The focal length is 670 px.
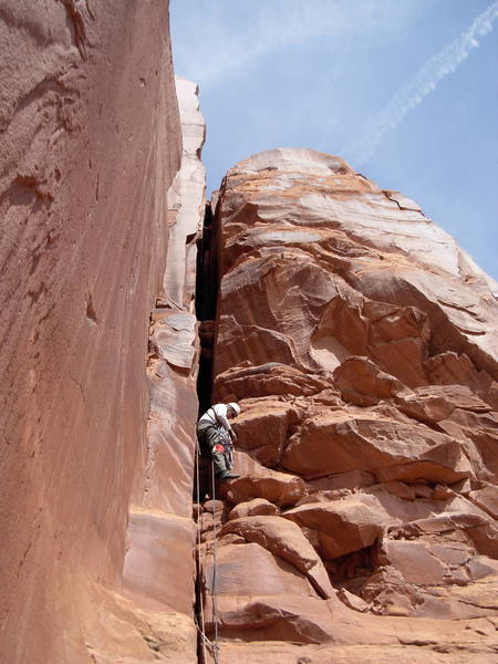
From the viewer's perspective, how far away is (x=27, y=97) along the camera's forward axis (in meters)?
2.29

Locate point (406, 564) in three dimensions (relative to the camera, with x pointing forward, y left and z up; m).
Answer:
(6.47, -1.53, -2.26)

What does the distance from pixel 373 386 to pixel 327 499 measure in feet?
7.79

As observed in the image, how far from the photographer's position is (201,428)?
815 cm

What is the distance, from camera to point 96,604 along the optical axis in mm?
3562

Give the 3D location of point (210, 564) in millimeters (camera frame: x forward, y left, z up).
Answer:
(5824, 334, -2036)

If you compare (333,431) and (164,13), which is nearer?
(164,13)

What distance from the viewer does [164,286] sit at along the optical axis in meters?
11.1

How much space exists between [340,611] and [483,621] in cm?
114

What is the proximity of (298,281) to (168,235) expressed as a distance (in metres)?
2.48

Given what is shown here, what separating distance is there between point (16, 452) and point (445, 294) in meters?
9.91

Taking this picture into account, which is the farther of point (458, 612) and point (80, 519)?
point (458, 612)

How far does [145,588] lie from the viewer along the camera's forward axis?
452 cm

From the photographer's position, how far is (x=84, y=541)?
11.7 feet

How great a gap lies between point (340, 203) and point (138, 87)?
1023cm

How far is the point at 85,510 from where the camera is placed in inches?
141

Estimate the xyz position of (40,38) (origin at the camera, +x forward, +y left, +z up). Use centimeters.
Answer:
(238, 75, 105)

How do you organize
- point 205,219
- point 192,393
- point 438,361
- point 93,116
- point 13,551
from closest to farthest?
point 13,551 → point 93,116 → point 192,393 → point 438,361 → point 205,219

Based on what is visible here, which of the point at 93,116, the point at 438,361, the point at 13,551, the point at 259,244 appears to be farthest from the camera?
the point at 259,244

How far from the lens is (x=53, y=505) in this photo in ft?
9.71

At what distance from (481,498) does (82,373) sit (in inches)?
243

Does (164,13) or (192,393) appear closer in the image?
(164,13)

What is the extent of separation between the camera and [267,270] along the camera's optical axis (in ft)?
38.2
